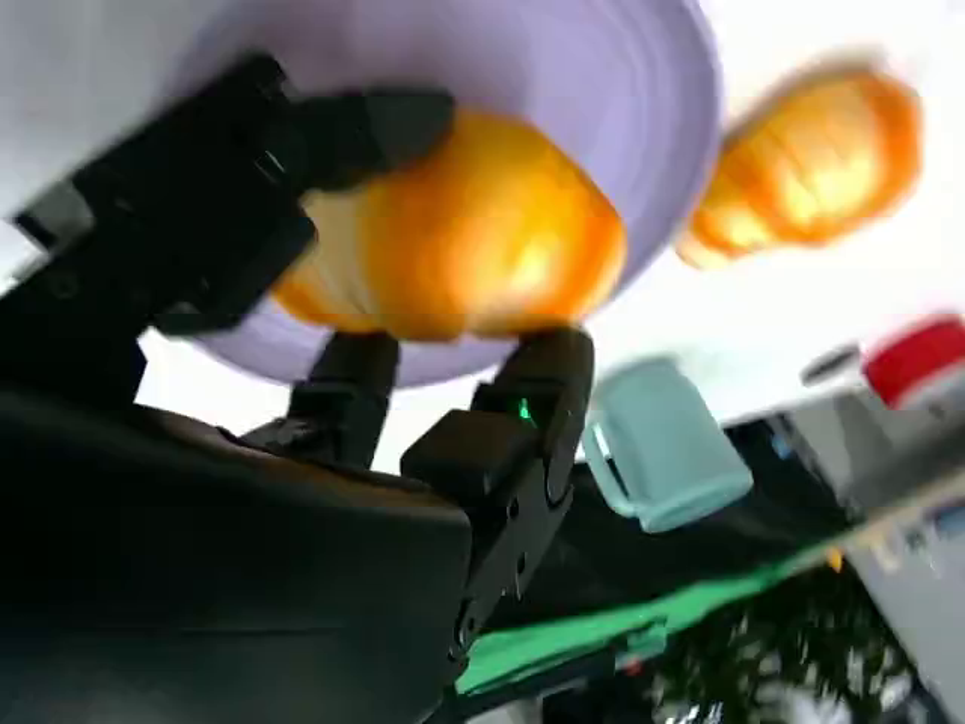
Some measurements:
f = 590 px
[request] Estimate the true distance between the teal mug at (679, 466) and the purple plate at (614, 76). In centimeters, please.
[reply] 24.6 cm
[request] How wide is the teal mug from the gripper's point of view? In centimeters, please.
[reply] 8.8 cm
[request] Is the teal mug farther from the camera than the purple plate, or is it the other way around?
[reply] the teal mug
